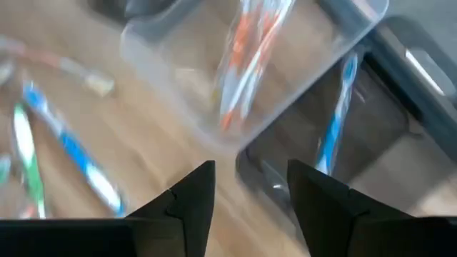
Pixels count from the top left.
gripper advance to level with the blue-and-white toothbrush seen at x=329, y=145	14 cm
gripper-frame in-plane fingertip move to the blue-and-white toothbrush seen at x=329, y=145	right by 10 cm, down by 5 cm
